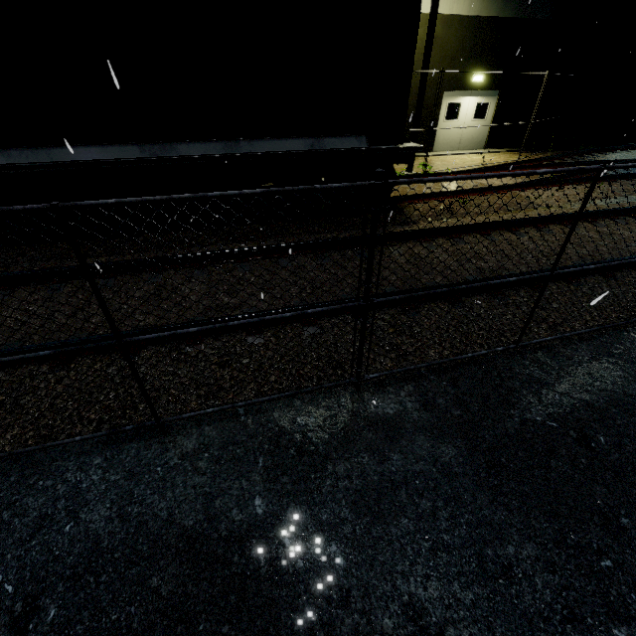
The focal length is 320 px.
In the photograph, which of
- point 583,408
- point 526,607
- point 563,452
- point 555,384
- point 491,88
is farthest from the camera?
point 491,88

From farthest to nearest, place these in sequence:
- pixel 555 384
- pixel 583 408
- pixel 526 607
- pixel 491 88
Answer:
pixel 491 88, pixel 555 384, pixel 583 408, pixel 526 607

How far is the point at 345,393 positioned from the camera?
3.49 m

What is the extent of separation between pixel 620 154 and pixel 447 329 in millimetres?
17172

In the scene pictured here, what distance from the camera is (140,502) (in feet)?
8.49

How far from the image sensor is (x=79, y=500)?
2617 millimetres

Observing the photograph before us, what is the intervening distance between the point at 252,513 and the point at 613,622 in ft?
8.73

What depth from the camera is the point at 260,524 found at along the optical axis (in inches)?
96.3

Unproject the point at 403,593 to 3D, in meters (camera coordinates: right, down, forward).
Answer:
(0.61, 1.96, 2.27)

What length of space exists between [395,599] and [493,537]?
92cm

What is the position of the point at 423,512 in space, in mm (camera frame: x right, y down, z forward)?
(859, 1577, 2582)

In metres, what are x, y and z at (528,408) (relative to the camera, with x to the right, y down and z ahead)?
(2.19, 0.95, 3.31)

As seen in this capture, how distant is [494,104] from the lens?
15.4m

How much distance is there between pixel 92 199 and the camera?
6328mm

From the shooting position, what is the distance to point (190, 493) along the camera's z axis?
2629 millimetres

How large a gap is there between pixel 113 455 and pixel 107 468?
116mm

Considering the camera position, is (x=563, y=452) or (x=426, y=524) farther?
(x=563, y=452)

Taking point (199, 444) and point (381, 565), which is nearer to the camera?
point (381, 565)

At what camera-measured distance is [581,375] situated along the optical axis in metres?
3.69

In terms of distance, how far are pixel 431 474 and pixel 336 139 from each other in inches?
263

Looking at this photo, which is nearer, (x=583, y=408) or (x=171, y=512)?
(x=171, y=512)

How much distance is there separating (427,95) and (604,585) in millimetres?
17113

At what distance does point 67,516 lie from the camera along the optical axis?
253 centimetres
